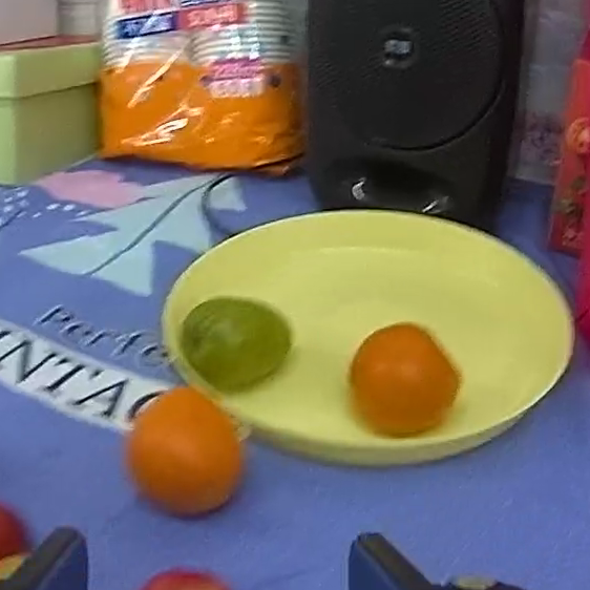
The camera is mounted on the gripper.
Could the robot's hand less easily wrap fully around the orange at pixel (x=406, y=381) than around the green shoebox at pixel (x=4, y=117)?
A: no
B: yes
A
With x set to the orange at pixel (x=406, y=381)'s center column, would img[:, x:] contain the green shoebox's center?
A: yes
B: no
B
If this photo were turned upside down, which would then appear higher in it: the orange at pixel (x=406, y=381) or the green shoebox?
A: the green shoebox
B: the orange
B
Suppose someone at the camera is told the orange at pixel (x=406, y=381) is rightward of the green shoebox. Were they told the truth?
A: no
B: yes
B
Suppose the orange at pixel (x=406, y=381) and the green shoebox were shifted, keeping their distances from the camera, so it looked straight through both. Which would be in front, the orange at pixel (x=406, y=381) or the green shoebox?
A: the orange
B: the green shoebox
A
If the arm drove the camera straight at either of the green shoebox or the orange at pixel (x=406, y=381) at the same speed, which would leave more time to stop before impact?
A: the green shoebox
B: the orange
A
